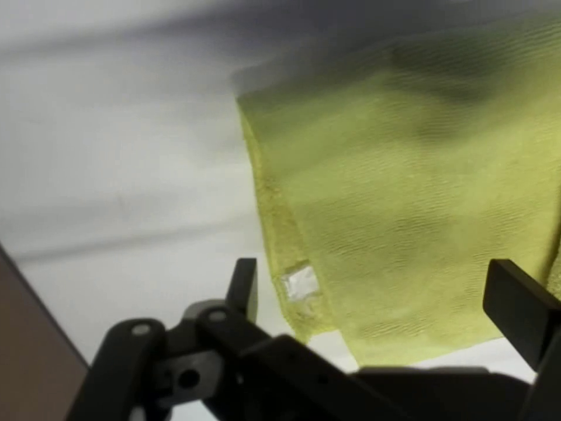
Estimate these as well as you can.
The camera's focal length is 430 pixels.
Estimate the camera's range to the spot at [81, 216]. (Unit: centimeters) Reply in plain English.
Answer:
The spot at [81, 216] is at a depth of 20.3 centimeters.
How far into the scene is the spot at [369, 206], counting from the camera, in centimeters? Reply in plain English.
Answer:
Looking through the camera, the spot at [369, 206] is about 20.1 centimeters away.
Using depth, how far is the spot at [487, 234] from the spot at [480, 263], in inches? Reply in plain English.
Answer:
Measured point to point, the spot at [487, 234] and the spot at [480, 263] are 0.7 inches apart.
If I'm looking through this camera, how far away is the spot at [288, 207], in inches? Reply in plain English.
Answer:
From where the picture was taken, the spot at [288, 207] is about 8.0 inches away.
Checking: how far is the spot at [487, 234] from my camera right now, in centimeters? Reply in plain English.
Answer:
The camera is separated from the spot at [487, 234] by 21.3 centimeters.
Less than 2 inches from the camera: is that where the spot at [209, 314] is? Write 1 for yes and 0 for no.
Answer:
0
